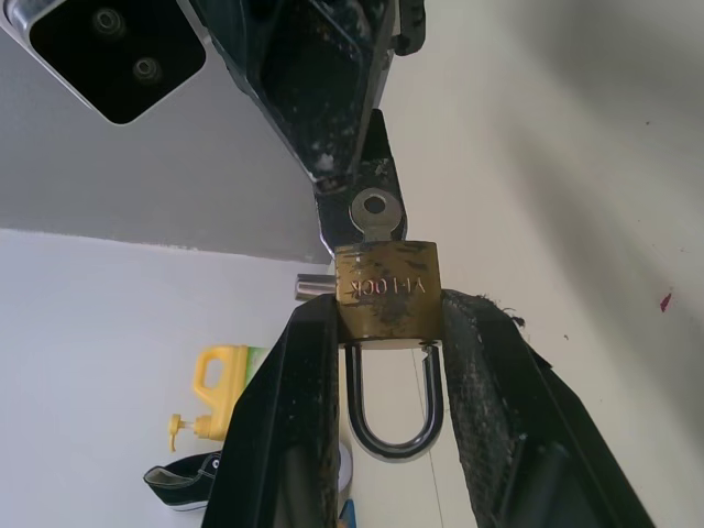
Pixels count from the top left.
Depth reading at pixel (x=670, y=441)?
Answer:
The estimated depth of pixel (x=670, y=441) from the camera is 14.6 cm.
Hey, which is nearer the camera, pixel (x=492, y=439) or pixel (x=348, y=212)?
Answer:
When pixel (x=492, y=439) and pixel (x=348, y=212) are compared by distance to the camera, the closer is pixel (x=492, y=439).
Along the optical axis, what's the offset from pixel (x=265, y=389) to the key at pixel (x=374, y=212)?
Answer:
The difference in camera distance, the key at pixel (x=374, y=212) minus pixel (x=265, y=389), is 4.5 cm.
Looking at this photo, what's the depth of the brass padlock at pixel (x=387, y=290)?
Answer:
The camera sees the brass padlock at pixel (x=387, y=290) at a depth of 9.6 cm.
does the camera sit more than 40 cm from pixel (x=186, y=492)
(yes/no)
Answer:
Yes
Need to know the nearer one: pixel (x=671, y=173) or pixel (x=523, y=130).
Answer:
Checking pixel (x=671, y=173) against pixel (x=523, y=130), the one with less depth is pixel (x=671, y=173).
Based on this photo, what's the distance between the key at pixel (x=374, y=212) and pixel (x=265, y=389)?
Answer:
Between the key at pixel (x=374, y=212) and pixel (x=265, y=389), the distance is 6.0 cm.
